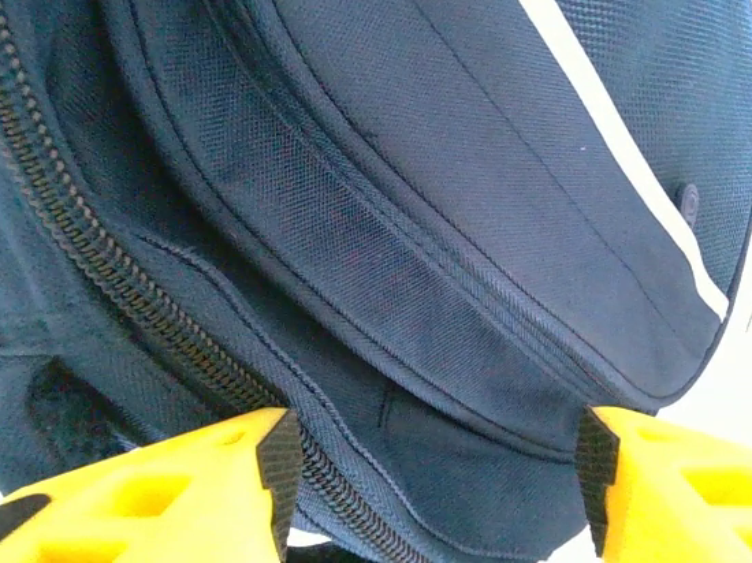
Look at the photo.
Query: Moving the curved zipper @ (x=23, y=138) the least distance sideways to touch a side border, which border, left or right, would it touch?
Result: Left
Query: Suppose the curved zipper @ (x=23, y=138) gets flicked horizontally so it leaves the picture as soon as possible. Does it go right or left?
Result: Left
